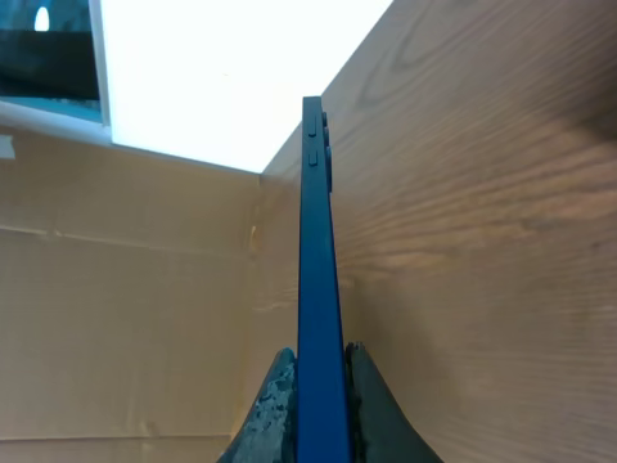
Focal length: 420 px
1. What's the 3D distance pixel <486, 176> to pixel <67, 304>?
79.3cm or so.
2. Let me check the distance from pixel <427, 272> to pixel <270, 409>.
About 33.0cm apart.
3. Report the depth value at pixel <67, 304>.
It's about 80.4cm away.
